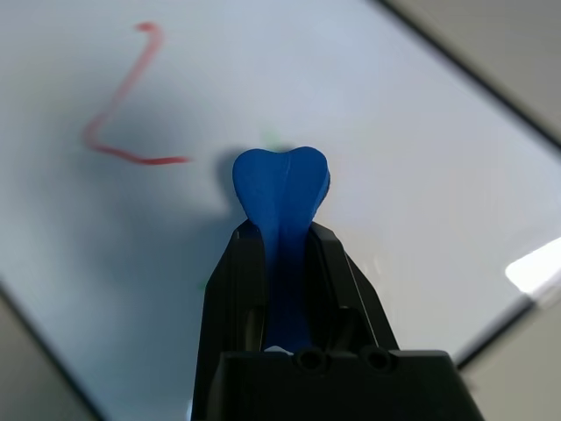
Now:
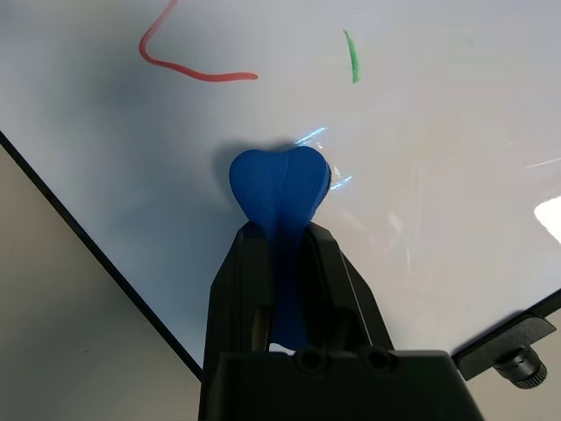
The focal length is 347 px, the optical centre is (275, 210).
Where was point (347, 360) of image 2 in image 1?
on the gripper
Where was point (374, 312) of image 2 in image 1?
on the gripper
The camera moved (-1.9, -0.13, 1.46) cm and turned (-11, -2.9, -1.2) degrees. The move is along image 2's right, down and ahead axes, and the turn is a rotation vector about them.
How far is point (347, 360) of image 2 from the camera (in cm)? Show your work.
Match in image 1: it moves with the camera, so can't triangulate
Depth ≈ 6.6 cm
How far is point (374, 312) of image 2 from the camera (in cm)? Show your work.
Match in image 1: it moves with the camera, so can't triangulate
Depth ≈ 8.8 cm
